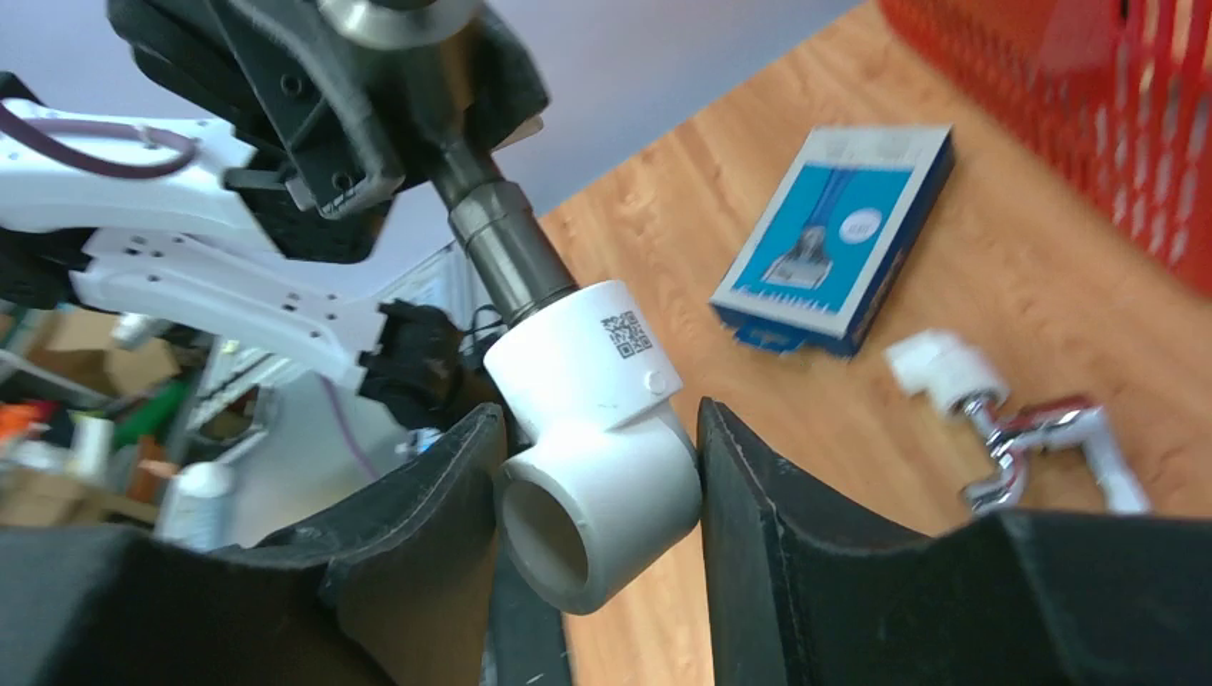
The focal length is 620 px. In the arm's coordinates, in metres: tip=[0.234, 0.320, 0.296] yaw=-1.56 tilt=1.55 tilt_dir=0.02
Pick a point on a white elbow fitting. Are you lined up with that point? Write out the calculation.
White elbow fitting: at (599, 492)
Going straight down, the gripper lands at: (842, 643)
Error right in the picture ~ 0.014 m, after correcting for the viewing angle (in raw pixels, the point is left of the landing spot)
Error up in the picture ~ -0.028 m, after correcting for the viewing angle (in raw pixels, the point is above the landing spot)
Picture right, in the arm's axes = (cos(yaw), sin(yaw)) = (cos(-1.56), sin(-1.56)) = (0.011, -1.000)
Picture up, in the arm's axes = (-sin(yaw), cos(yaw)) = (1.000, 0.011)
Move = error right * picture right + error up * picture up = 0.014 * (0.011, -1.000) + (-0.028) * (1.000, 0.011) = (-0.028, -0.014) m
Target = tip + move = (0.234, 0.320) + (-0.028, -0.014) = (0.206, 0.306) m
Length of the move = sqrt((-0.028)**2 + (-0.014)**2) = 0.031 m
Lined up (within 0.02 m)? 0.031 >= 0.02, so no
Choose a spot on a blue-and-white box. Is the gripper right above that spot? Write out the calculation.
Blue-and-white box: at (801, 292)
Going straight down, the gripper lands at: (842, 643)
Error right in the picture ~ 0.030 m, after correcting for the viewing angle (in raw pixels, the point is left of the landing spot)
Error up in the picture ~ 0.225 m
Picture right, in the arm's axes = (cos(yaw), sin(yaw)) = (cos(-1.56), sin(-1.56)) = (0.011, -1.000)
Picture up, in the arm's axes = (-sin(yaw), cos(yaw)) = (1.000, 0.011)
Move = error right * picture right + error up * picture up = 0.030 * (0.011, -1.000) + 0.225 * (1.000, 0.011) = (0.225, -0.028) m
Target = tip + move = (0.234, 0.320) + (0.225, -0.028) = (0.459, 0.292) m
Length of the move = sqrt(0.225**2 + (-0.028)**2) = 0.227 m
Lined up (within 0.02 m)? 0.227 >= 0.02, so no
